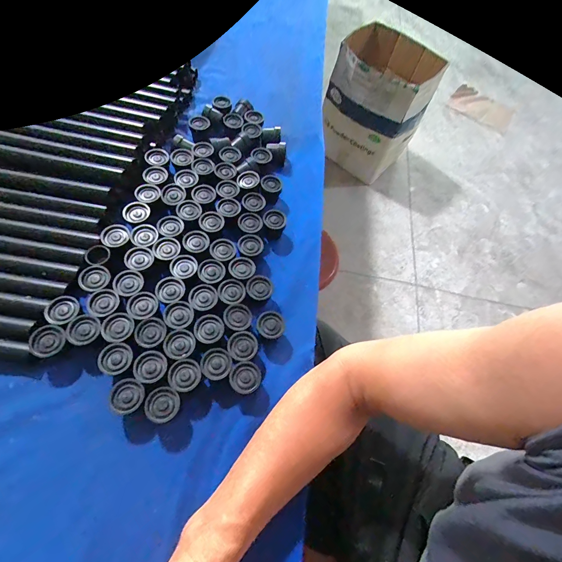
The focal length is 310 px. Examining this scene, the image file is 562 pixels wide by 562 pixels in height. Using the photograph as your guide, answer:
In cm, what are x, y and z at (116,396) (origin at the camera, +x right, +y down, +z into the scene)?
(-17.5, 12.3, 32.9)

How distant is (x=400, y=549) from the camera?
383mm

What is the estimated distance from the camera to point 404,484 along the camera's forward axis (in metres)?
0.407

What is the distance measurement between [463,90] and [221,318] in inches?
66.26

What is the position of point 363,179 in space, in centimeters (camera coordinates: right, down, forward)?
(36.3, -44.7, 136.8)

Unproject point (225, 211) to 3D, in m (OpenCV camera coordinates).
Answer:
(-0.081, -0.101, 0.454)

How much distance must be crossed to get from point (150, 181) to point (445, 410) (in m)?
0.461

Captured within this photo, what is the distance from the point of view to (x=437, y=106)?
4.284 ft

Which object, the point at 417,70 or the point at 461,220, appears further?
the point at 461,220

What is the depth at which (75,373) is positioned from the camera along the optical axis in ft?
1.168

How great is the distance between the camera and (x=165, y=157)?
1.582 ft

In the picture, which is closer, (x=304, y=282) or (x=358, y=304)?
(x=304, y=282)

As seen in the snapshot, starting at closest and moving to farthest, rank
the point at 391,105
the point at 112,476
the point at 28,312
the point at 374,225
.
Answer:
1. the point at 112,476
2. the point at 28,312
3. the point at 391,105
4. the point at 374,225

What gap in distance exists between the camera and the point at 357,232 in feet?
4.290

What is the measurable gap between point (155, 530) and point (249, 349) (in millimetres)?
200

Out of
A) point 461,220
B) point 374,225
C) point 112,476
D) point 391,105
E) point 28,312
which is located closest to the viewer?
point 112,476

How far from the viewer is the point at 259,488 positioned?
0.277 metres

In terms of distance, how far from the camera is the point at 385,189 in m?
1.386

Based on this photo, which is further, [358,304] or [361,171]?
[361,171]

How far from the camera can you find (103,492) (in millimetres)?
319

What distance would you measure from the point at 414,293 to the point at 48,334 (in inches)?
48.50

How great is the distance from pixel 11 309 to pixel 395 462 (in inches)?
20.36

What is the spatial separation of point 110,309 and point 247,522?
26.6 centimetres
